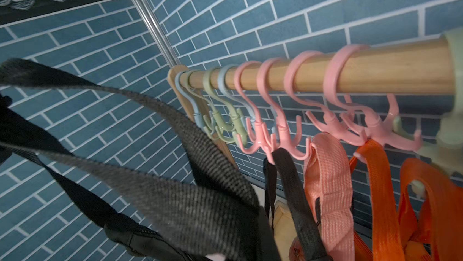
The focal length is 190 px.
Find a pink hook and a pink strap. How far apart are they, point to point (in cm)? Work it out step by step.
Pink hook: pixel (334, 127), depth ≈ 20.4 cm
Pink strap: pixel (326, 167), depth ≈ 19.3 cm
Difference across the image ≈ 4.0 cm
Depth difference = 20.4 - 19.3 = 1.1 cm
Straight-line distance = √(difference across the image² + depth difference²) = √(4.0² + 1.1²) = 4.1 cm
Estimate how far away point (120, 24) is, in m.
0.616
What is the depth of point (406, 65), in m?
0.103
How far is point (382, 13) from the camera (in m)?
0.262
